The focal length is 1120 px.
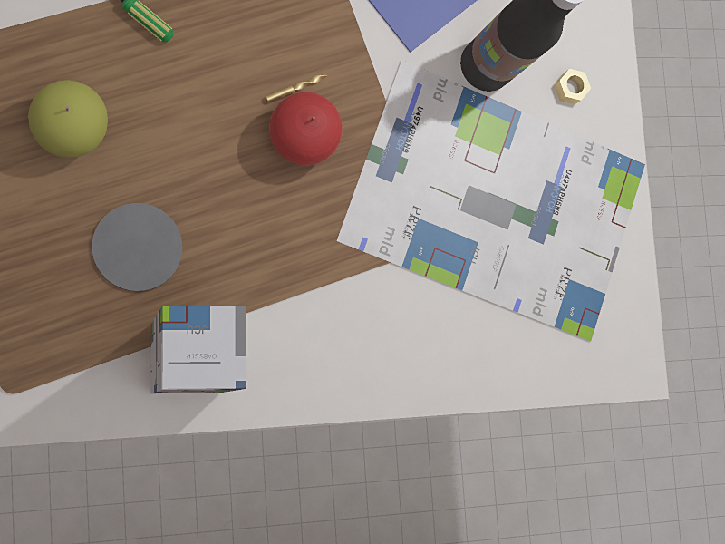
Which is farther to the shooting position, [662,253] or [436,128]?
[662,253]

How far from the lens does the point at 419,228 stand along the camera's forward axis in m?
1.18

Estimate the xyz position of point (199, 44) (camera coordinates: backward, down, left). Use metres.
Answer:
(-1.149, -0.233, 0.167)

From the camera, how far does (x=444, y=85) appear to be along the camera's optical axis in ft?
3.95

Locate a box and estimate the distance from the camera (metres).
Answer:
(198, 349), 0.912 metres

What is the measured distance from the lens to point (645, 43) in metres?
1.96

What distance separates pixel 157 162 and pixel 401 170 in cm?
25.4

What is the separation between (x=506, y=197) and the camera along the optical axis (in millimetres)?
1205

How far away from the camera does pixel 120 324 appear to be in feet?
3.60

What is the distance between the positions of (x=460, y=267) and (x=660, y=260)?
83.8 cm

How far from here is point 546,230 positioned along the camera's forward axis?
3.972 feet

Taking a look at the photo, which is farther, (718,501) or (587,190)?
(718,501)

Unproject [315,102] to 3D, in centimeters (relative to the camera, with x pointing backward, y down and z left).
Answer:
(-110.3, -16.6, 4.6)

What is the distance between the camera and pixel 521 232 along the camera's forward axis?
1204mm

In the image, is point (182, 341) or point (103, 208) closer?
point (182, 341)

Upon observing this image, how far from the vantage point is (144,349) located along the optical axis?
3.613ft

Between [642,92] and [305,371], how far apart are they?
41.77 inches

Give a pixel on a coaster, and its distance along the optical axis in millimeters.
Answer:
(137, 247), 1105 millimeters

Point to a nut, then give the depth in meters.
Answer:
[579, 82], 1.234 meters

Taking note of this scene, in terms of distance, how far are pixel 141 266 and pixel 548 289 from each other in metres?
0.43
